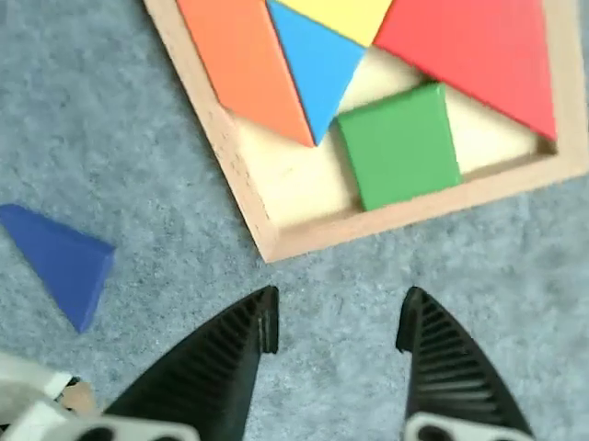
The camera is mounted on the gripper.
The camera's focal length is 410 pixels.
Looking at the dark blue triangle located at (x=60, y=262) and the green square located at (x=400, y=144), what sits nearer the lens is the green square.
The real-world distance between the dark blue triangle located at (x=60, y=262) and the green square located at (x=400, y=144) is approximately 0.141 metres.
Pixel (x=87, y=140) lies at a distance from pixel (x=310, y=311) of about 0.112 metres.
